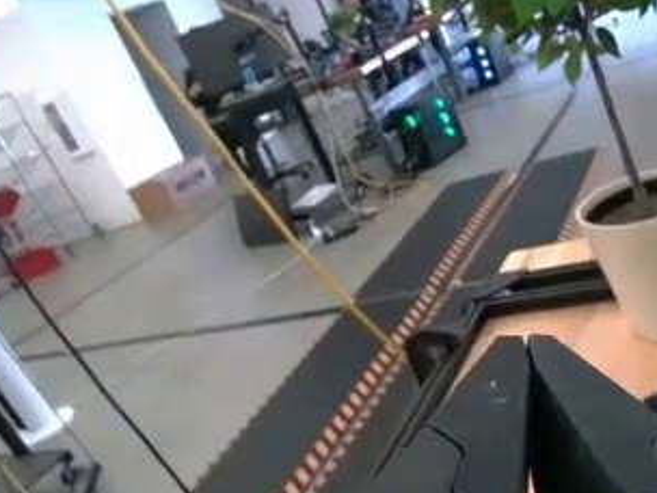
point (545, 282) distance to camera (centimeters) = 83
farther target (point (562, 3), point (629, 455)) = point (562, 3)
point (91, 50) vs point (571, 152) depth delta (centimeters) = 220
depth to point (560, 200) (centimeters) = 321
